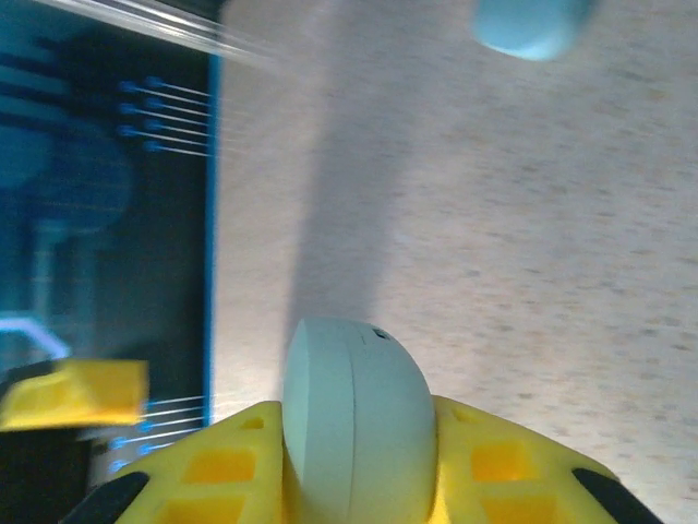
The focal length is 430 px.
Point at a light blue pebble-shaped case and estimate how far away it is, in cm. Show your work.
Position in the image: (529, 30)
Endpoints: (473, 30), (580, 30)
Size in pixels = 580 − 473 = 107 px
True size ≈ 5.3 cm
Depth = focal length × true size ÷ size in pixels = 430 × 5.3 ÷ 107 = 21.3 cm
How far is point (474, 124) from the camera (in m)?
0.26
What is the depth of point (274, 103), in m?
0.52
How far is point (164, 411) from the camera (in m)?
0.72
